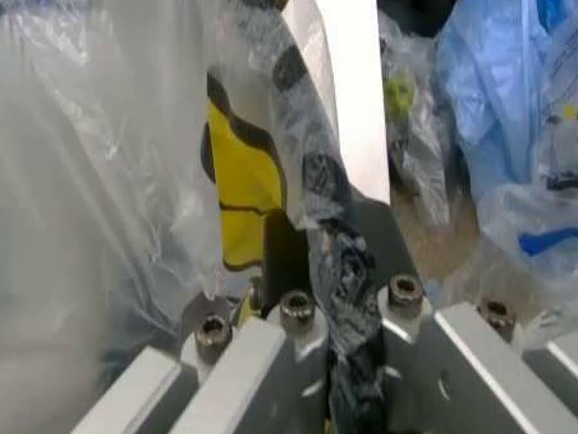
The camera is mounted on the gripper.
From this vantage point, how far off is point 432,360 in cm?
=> 8
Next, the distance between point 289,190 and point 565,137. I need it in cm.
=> 49
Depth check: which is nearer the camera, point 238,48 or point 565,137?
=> point 238,48
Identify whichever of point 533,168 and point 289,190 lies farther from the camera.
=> point 533,168
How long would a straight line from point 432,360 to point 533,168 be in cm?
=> 58
